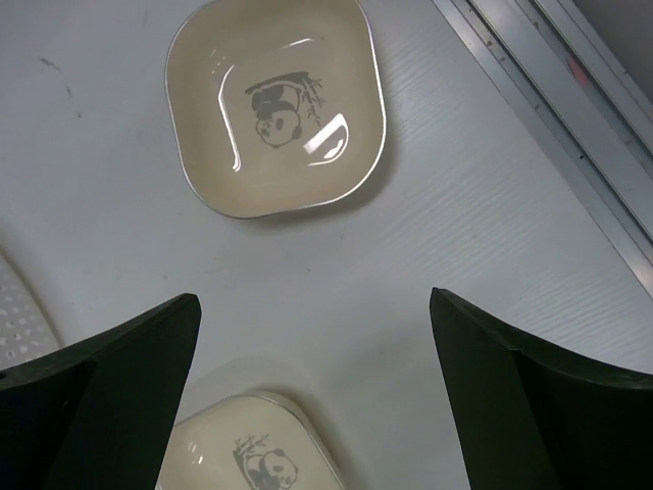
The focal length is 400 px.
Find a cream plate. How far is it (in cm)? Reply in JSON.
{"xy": [275, 97], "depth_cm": 29.0}
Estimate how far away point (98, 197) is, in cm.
33.8
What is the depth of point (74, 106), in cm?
33.2
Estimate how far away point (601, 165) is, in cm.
25.3
